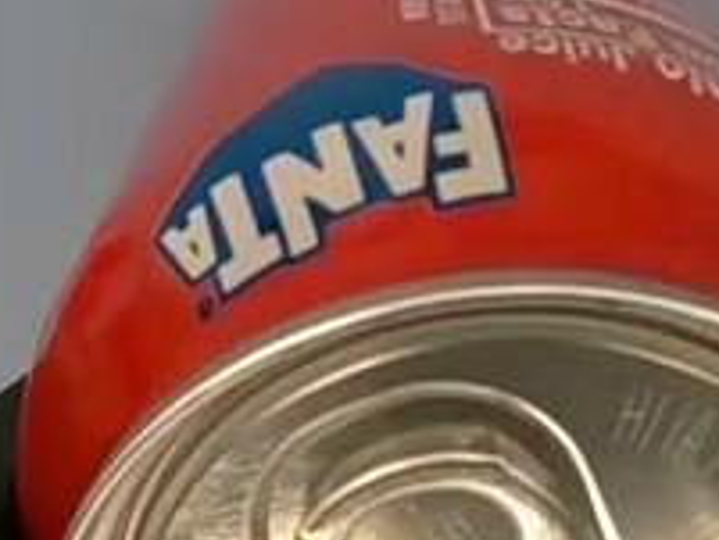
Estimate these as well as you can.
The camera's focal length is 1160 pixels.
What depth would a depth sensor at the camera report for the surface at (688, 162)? 68 millimeters
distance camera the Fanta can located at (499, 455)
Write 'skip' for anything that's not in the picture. 65 millimeters
